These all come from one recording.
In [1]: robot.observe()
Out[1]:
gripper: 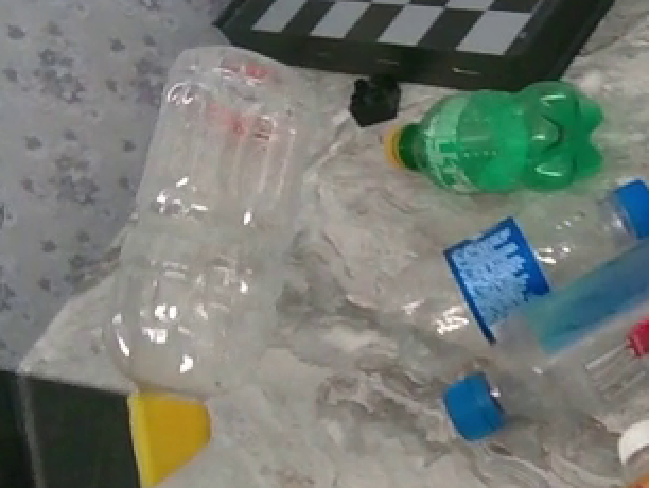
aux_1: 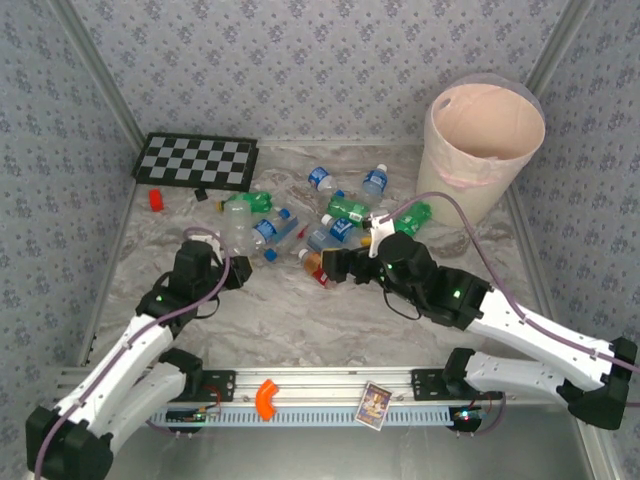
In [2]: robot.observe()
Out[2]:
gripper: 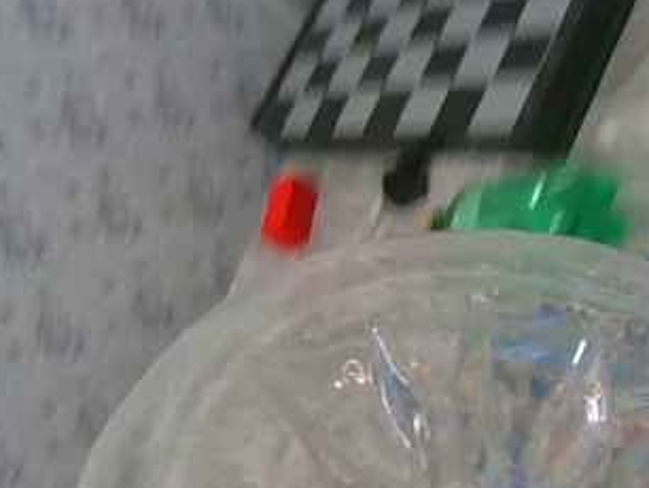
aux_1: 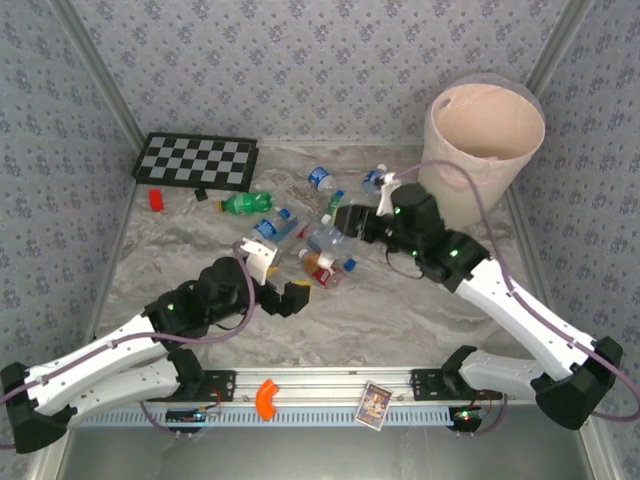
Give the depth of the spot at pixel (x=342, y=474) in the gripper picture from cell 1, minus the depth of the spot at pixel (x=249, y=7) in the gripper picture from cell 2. -41.4 centimeters
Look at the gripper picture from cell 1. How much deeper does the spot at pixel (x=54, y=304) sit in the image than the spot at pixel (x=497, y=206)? ~24.8 centimeters
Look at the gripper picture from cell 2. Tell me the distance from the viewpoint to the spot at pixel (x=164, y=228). ~80.5 centimeters
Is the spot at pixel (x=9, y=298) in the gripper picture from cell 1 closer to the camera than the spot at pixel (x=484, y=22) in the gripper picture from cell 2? no
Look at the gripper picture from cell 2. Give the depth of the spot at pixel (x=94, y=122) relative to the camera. ~76.9 centimeters
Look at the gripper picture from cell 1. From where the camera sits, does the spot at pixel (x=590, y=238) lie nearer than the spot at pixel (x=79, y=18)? yes
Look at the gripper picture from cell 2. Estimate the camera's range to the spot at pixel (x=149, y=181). ~79.9 centimeters
